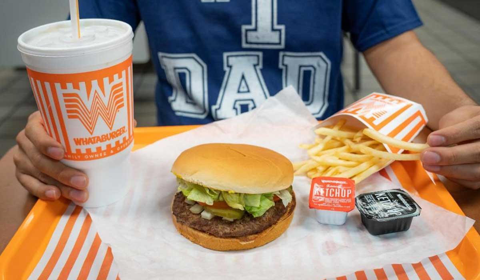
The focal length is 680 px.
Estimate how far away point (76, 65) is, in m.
0.623
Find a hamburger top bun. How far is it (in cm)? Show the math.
Position in the image: (235, 168)
Edges: (174, 162), (292, 174)
Size in the image = √((292 − 174)² + (174 − 162)²) = 119 px
Real size ≈ 12.1 cm
Distance from the camera = focal length × real size ÷ size in the image = 680 × 12.1 ÷ 119 = 69.1 cm
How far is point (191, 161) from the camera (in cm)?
69.5
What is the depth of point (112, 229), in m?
0.695
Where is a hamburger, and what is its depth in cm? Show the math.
Position in the image: (233, 196)
Edges: (174, 196), (294, 196)
Size in the image = 294 − 174 = 120 px
Real size ≈ 12.1 cm
Distance from the camera = focal length × real size ÷ size in the image = 680 × 12.1 ÷ 120 = 68.6 cm
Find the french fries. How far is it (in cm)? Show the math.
Position in the image: (352, 153)
Edges: (293, 164), (427, 146)
Size in the image = √((427 − 293)² + (164 − 146)²) = 135 px
Real size ≈ 15.2 cm
Distance from the camera = focal length × real size ÷ size in the image = 680 × 15.2 ÷ 135 = 76.6 cm
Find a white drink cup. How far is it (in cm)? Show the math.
Position in the image: (87, 98)
Edges: (67, 21), (113, 201)
Size in the image = √((113 − 67)² + (201 − 21)²) = 186 px
Real size ≈ 17.9 cm
Distance from the camera = focal length × real size ÷ size in the image = 680 × 17.9 ÷ 186 = 65.4 cm
